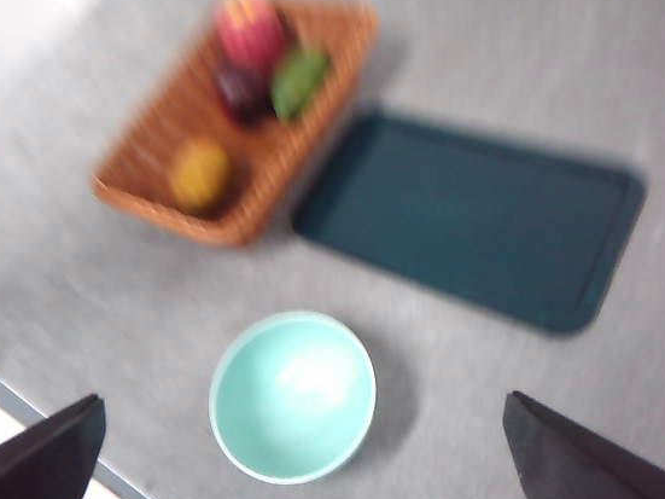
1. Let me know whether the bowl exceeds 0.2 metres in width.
no
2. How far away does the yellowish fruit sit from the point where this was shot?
Maybe 0.508 metres.
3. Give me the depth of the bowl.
0.427 metres.
